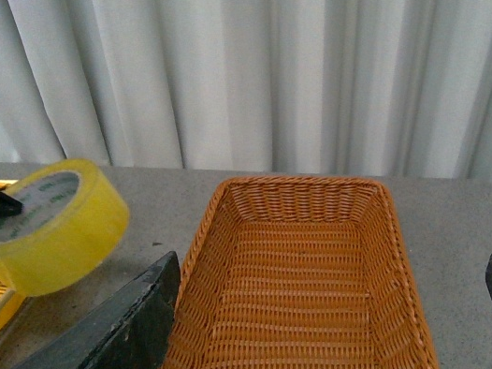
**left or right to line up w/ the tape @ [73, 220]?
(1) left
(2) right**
1

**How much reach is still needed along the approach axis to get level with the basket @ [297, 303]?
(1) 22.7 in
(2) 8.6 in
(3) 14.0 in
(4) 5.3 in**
2

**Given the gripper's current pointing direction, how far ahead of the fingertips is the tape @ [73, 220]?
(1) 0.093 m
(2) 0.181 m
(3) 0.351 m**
2

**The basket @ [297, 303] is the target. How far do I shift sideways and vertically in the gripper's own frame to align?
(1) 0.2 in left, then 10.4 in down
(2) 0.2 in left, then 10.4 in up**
1

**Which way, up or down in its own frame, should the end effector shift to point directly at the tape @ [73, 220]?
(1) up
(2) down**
2

